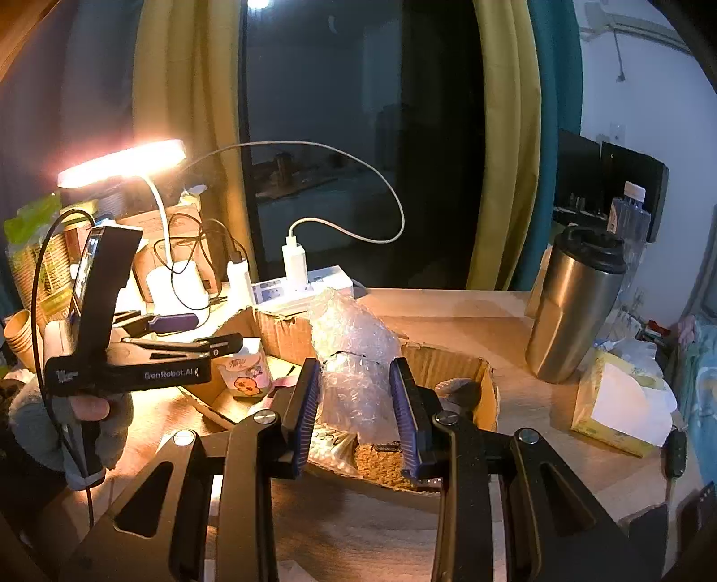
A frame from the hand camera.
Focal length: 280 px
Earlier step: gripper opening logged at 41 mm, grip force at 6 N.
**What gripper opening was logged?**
41 mm

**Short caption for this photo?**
Gripper holding bubble wrap over a cardboard box

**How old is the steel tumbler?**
I can't tell its age from a photo.

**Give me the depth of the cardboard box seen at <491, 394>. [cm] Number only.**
18.0

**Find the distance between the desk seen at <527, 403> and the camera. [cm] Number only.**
23.3

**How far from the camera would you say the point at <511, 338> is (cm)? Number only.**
32.0

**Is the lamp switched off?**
No, it's lit.

